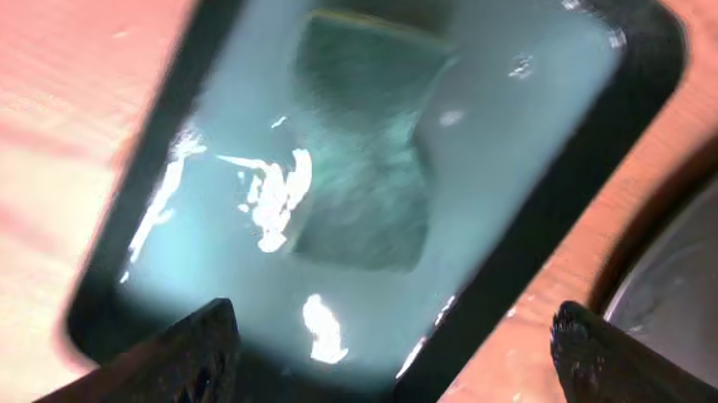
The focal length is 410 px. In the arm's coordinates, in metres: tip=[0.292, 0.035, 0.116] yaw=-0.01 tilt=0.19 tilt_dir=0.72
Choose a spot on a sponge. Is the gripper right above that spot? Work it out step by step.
Sponge: pixel (366, 139)
Where the gripper would land: (362, 182)
Offset right in the picture ≈ 0.002 m
Offset up in the picture ≈ 0.019 m
Picture right, in the arm's axes = (cos(yaw), sin(yaw)) = (cos(-0.01), sin(-0.01)) = (1.000, -0.010)
Picture up, in the arm's axes = (-sin(yaw), cos(yaw)) = (0.010, 1.000)
Move = offset right * picture right + offset up * picture up = 0.002 * (1.000, -0.010) + 0.019 * (0.010, 1.000) = (0.002, 0.019) m
Target = tip + move = (0.292, 0.035) + (0.002, 0.019) = (0.294, 0.054) m
Length of the move = sqrt(0.002^2 + 0.019^2) = 0.019 m
Lined up (within 0.02 m)? 0.019 < 0.02, so yes
